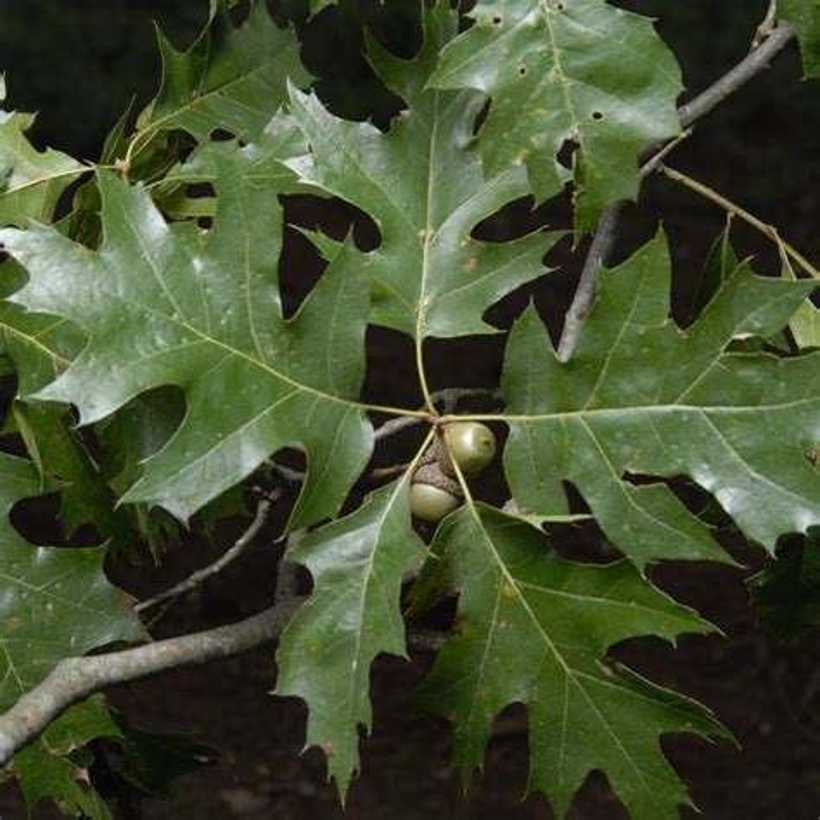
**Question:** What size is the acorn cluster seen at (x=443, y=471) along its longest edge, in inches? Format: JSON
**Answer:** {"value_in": 1.3}

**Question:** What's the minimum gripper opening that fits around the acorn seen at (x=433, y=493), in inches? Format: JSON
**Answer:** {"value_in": 0.6}

